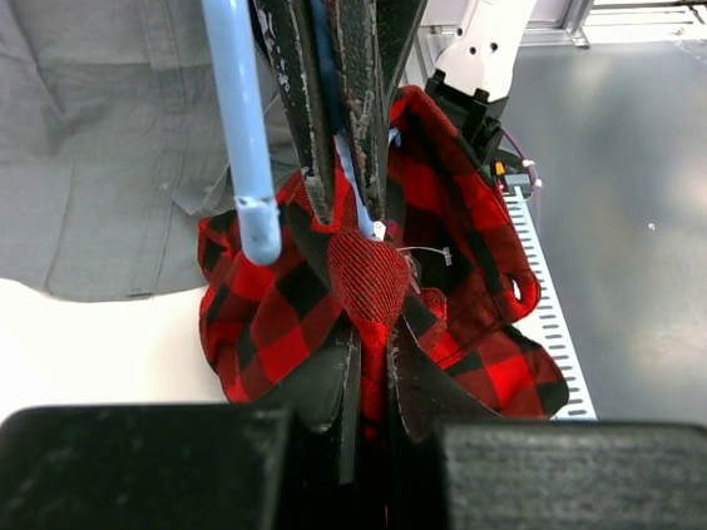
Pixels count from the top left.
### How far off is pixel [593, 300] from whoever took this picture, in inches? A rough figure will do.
Somewhere near 20 inches.

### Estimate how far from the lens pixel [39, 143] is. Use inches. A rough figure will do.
23 inches.

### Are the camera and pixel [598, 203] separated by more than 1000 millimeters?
No

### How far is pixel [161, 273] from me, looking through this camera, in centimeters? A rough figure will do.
Approximately 53 centimeters.

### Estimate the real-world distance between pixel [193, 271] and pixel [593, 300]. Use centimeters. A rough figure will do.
Close to 43 centimeters.

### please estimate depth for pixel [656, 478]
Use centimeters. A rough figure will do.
Pixel [656, 478] sits about 3 centimeters away.

